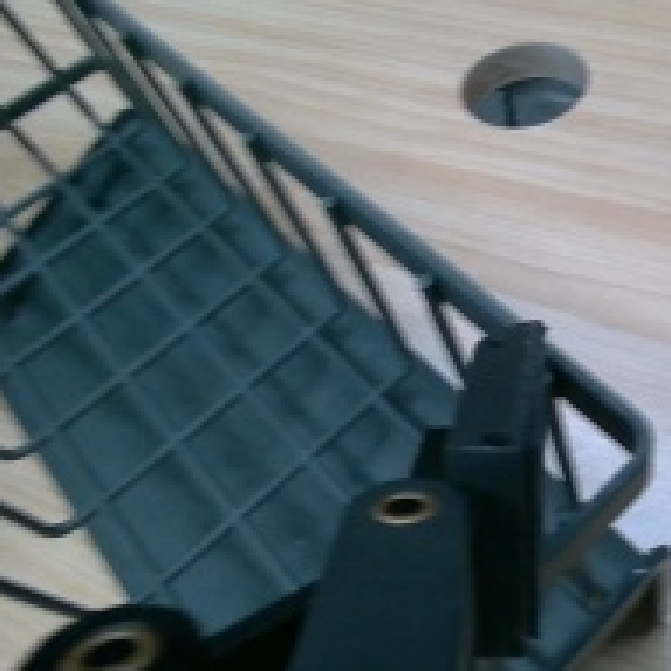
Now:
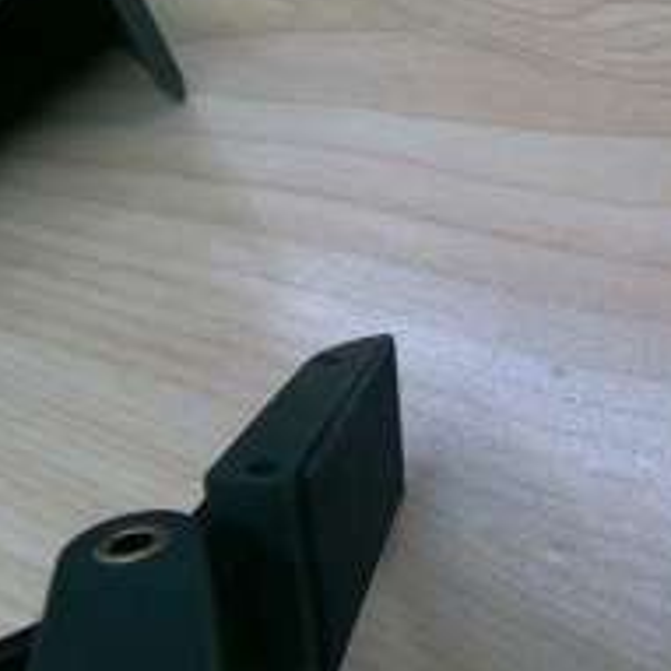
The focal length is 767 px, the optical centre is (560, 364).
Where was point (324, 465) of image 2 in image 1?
on the gripper
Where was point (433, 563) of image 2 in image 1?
out of view
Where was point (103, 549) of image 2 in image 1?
on the gripper
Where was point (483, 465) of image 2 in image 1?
out of view
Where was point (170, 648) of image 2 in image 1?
on the gripper
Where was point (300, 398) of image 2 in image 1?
on the gripper
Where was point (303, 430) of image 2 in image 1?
on the gripper
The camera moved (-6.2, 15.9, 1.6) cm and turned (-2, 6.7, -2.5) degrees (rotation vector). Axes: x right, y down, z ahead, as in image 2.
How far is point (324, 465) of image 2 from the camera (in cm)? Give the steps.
Match in image 1: it moves with the camera, so can't triangulate
Estimated depth ≈ 6.6 cm
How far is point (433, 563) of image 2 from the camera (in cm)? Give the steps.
Match in image 1: out of view, so can't triangulate
Estimated depth ≈ 10.0 cm
